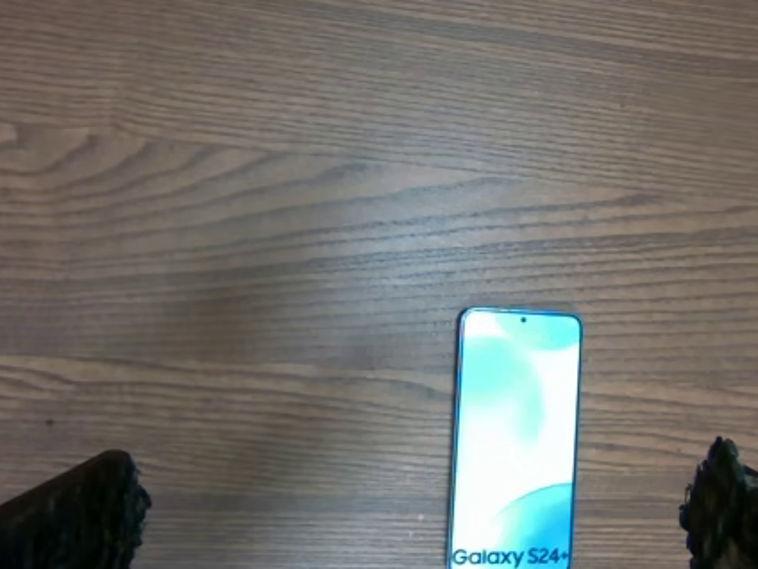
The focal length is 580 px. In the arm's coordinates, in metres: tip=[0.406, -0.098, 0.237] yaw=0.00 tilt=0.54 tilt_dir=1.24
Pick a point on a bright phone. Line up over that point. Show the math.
Bright phone: pixel (521, 344)
Going straight down, the gripper lands at: (343, 360)
Offset right in the image ≈ 0.104 m
Offset up in the image ≈ 0.010 m
Image right, in the arm's axes = (cos(yaw), sin(yaw)) = (cos(0.00), sin(0.00)) = (1.000, 0.000)
Image up, in the arm's axes = (-sin(yaw), cos(yaw)) = (0.000, 1.000)
Move = offset right * image right + offset up * image up = 0.104 * (1.000, 0.000) + 0.010 * (0.000, 1.000) = (0.104, 0.010) m
Goal = tip + move = (0.406, -0.098) + (0.104, 0.010) = (0.510, -0.088) m
Distance to move = sqrt(0.104^2 + 0.010^2) = 0.104 m
Lined up to begin with (within 0.02 m)? 0.104 >= 0.02, so no
